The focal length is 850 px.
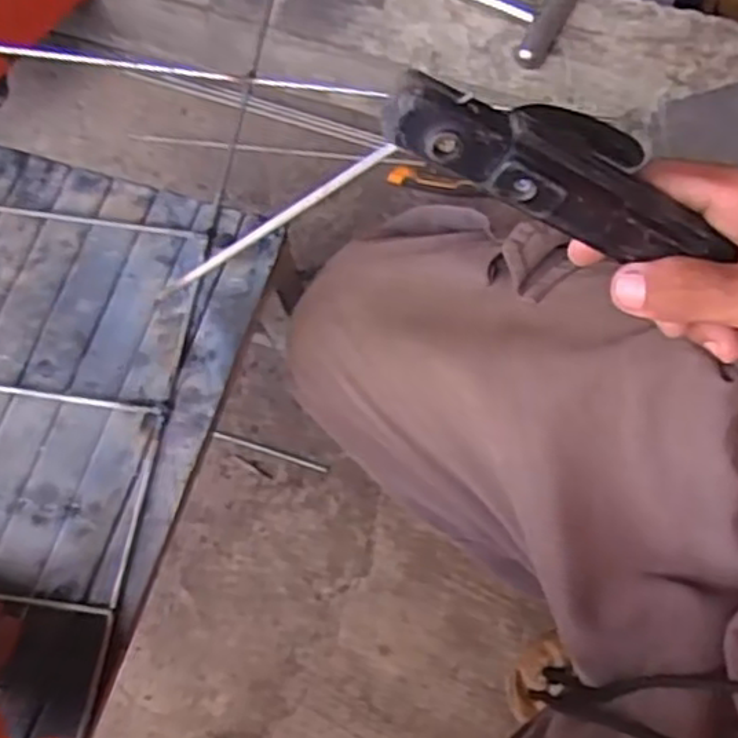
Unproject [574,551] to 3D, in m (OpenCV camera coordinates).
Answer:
(0.099, 0.088, 0.405)

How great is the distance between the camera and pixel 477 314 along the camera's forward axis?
1.377 feet

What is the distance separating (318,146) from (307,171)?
0.030 metres

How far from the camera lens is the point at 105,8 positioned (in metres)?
0.904

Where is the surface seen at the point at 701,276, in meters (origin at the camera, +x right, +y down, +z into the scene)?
(0.128, -0.036, 0.323)

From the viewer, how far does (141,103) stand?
0.929m

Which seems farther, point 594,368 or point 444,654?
point 444,654

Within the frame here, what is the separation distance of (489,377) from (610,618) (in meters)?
0.130

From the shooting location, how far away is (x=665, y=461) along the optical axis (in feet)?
1.250

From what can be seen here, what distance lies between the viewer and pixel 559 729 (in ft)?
1.357

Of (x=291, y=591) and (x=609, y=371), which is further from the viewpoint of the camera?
(x=291, y=591)

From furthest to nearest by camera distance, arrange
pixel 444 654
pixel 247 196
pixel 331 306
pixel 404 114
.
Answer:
pixel 247 196
pixel 444 654
pixel 331 306
pixel 404 114

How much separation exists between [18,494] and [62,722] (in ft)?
0.354

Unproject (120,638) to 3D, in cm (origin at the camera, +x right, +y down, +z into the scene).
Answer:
(-11.4, 12.3, 39.4)

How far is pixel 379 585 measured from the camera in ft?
2.549

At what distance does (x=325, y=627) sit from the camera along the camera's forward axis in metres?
0.768

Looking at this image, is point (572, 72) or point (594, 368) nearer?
point (594, 368)

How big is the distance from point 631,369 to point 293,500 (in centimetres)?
48.4

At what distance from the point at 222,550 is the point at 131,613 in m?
0.406

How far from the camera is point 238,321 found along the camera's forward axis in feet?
1.427

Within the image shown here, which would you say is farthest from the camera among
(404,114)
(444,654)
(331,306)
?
(444,654)

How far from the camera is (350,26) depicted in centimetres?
83.4

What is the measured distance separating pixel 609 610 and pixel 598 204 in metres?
0.199
